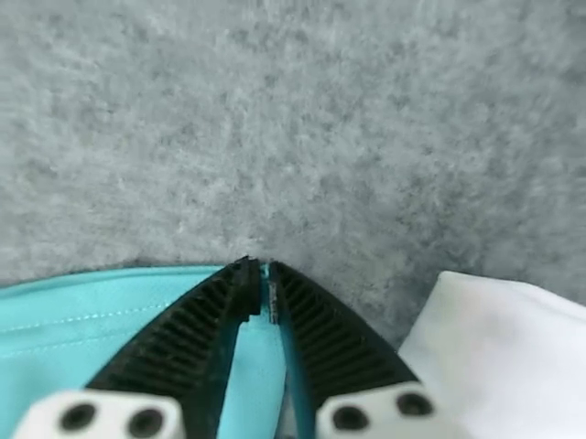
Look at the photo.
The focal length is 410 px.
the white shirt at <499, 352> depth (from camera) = 0.12 metres.
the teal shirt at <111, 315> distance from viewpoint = 0.12 metres.
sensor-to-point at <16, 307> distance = 0.12 metres.
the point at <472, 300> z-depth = 0.12 metres.
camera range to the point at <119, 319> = 0.12 metres.
